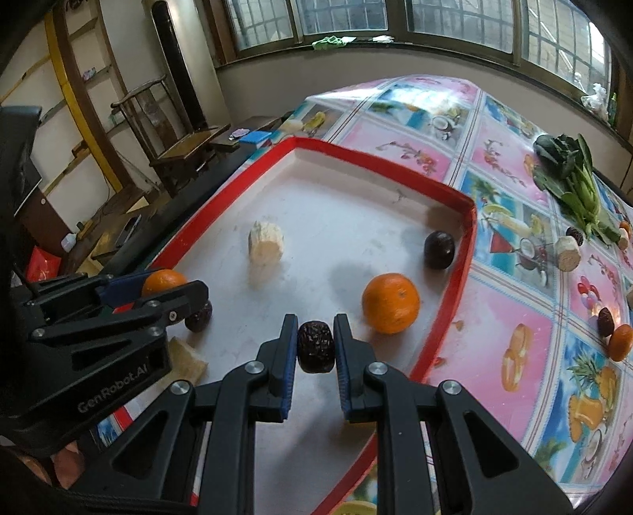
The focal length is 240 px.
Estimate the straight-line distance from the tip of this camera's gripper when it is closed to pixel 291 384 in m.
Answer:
0.052

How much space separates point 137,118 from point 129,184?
541 millimetres

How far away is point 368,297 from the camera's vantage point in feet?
0.431

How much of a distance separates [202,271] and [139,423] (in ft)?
0.489

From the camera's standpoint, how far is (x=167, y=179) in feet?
4.152

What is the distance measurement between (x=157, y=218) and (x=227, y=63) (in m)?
1.729

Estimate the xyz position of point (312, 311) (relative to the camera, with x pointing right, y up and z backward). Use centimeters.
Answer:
(-0.1, -3.3, -15.5)

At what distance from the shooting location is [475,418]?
0.049 metres

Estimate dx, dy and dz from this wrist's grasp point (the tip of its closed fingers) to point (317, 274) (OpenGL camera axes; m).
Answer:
(0.001, 0.027, -0.041)

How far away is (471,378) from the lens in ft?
0.377

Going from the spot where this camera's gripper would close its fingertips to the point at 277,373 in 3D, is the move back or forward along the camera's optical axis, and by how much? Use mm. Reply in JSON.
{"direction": "back", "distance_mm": 53}

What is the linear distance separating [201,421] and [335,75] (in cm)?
140.8

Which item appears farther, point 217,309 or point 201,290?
point 217,309

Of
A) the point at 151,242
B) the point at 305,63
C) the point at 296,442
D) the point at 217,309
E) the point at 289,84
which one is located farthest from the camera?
the point at 289,84

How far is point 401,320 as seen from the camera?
0.123 m

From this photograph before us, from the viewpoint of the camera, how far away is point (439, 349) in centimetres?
10.7

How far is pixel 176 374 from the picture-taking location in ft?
0.384

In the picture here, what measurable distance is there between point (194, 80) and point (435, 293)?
1.758m

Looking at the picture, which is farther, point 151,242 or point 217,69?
point 217,69

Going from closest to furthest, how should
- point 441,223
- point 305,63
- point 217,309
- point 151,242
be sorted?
point 217,309 < point 441,223 < point 151,242 < point 305,63

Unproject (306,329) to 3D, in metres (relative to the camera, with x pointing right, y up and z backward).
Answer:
(-0.003, -0.032, -0.110)

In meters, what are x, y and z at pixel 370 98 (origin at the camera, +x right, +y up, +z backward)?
(0.076, 0.217, -0.268)

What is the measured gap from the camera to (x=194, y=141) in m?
1.161

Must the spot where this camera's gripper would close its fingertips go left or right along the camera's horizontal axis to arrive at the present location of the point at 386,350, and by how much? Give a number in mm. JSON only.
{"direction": "right", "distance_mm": 43}

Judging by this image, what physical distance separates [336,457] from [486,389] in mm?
100

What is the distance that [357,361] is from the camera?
0.276ft
